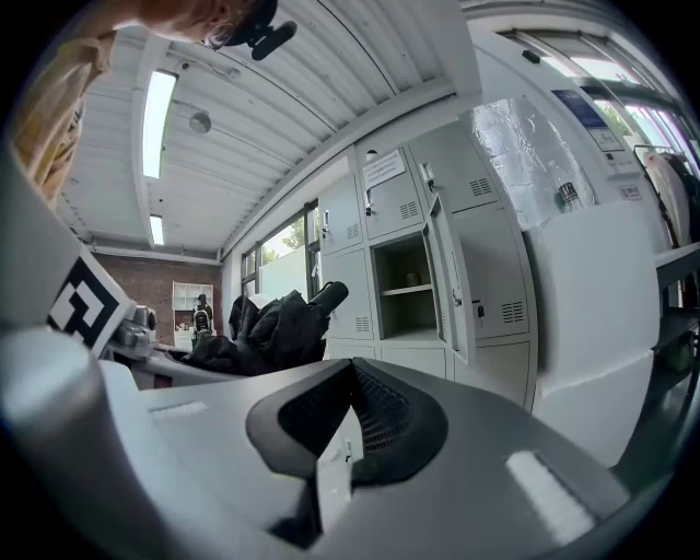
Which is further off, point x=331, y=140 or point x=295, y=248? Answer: point x=295, y=248
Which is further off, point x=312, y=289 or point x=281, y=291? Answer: point x=281, y=291
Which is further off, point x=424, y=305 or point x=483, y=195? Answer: point x=424, y=305
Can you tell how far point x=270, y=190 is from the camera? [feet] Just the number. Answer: 7.3
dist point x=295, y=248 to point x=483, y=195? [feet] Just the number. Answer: 7.8
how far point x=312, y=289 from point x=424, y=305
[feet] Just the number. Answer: 4.7
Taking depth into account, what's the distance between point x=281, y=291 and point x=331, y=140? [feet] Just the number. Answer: 7.3
